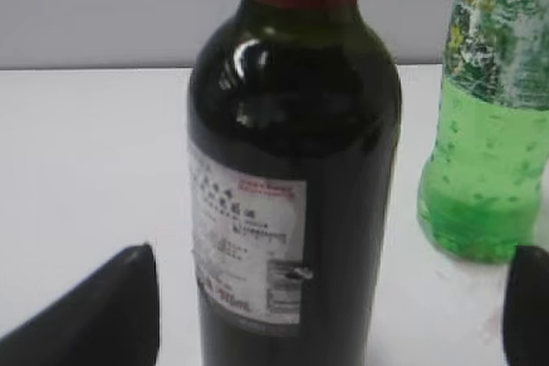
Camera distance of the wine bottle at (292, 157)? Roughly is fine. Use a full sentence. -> The range from the camera to the wine bottle at (292, 157) is 6 in.
